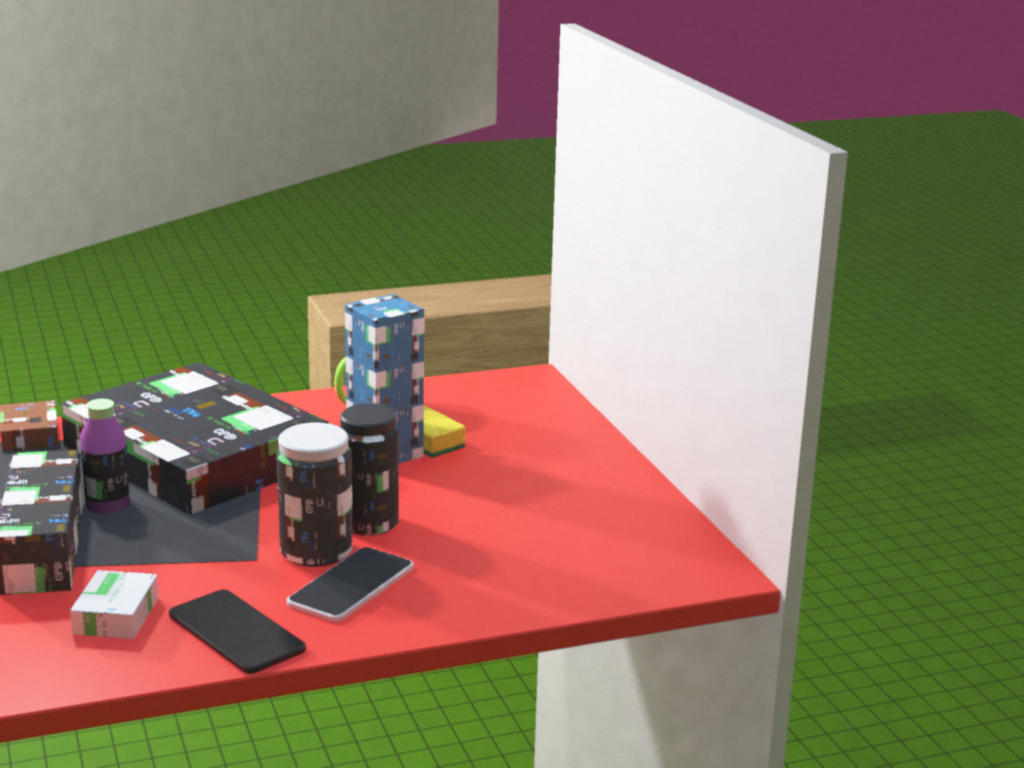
Guess how far the box at 194,434 is from the lens.
Options: 0.96 metres | 1.99 metres
Answer: 1.99 metres
Guess how far the bottle at 104,460 is from the lens.
Options: 3.20 metres | 1.90 metres
Answer: 1.90 metres
Guess how far the point at 426,362 is from the lens.
Options: 3.54 metres | 2.33 metres | 8.14 metres | 5.37 metres
Answer: 3.54 metres
Guess how far the point at 432,364 is from the lens.
Options: 1.63 metres | 3.55 metres | 0.75 metres
Answer: 3.55 metres
Guess how far the point at 170,709 is from the lens.
Options: 0.85 metres | 0.24 metres | 1.59 metres | 0.45 metres
Answer: 1.59 metres
